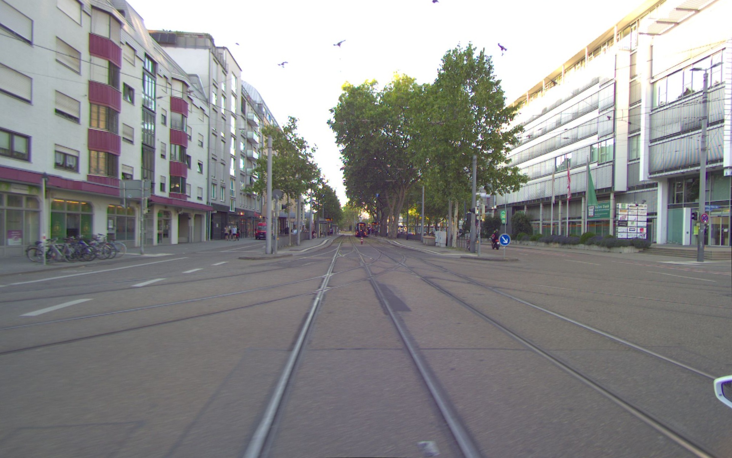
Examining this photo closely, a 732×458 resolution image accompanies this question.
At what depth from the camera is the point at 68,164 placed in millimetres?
22555

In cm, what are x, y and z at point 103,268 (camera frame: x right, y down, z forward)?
(-946, 127, 1338)

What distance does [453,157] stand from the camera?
2730 centimetres

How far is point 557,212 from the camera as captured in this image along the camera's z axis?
5686 cm

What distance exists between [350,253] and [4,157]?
17162 millimetres

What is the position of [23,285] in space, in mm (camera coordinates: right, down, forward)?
(-8463, 1265, 9206)

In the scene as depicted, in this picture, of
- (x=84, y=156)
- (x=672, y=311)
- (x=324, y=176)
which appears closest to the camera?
(x=672, y=311)

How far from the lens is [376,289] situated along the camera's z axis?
9864 millimetres

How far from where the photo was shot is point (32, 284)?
9.26 meters

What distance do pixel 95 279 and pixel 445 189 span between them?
22319 millimetres

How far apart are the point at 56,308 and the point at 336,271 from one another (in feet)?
27.2

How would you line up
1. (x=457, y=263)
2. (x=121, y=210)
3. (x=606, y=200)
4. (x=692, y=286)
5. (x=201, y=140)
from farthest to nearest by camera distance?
1. (x=606, y=200)
2. (x=201, y=140)
3. (x=121, y=210)
4. (x=457, y=263)
5. (x=692, y=286)

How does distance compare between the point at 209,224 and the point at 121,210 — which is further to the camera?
the point at 209,224

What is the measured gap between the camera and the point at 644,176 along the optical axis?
39522mm

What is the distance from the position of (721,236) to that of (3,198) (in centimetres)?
5569

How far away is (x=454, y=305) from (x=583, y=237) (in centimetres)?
3560

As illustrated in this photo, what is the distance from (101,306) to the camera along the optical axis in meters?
7.16

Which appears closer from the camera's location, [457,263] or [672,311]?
[672,311]

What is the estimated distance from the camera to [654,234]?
40103 millimetres

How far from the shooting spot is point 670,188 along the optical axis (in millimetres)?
39514

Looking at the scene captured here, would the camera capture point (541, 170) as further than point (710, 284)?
Yes

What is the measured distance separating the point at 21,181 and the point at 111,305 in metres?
16.6

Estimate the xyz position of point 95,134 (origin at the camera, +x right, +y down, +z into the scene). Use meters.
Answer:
(-16.75, -5.72, 23.01)
